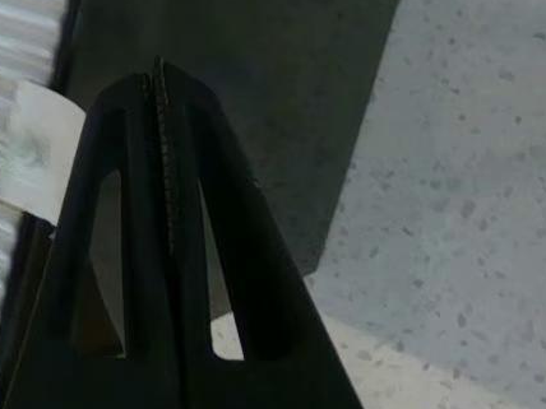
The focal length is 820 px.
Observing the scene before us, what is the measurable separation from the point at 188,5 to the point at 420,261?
137mm

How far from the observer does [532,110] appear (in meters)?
0.247

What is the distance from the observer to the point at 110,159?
4.27 inches

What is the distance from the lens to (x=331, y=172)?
0.258m

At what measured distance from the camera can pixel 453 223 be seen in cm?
26.0

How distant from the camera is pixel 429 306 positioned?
26.6cm

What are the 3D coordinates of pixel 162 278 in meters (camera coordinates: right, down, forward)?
(-0.012, 0.008, 0.092)

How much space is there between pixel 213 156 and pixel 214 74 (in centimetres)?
6.8

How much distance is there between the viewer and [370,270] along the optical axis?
10.71 inches

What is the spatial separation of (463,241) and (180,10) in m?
0.137

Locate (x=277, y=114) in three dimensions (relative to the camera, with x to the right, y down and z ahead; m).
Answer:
(0.001, -0.022, 0.208)

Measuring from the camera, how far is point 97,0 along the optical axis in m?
0.128

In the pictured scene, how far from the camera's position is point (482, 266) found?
0.847 ft

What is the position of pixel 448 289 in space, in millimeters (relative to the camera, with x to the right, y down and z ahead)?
(49, 24, 263)

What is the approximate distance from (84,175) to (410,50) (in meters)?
0.174

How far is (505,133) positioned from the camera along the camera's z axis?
9.88 inches
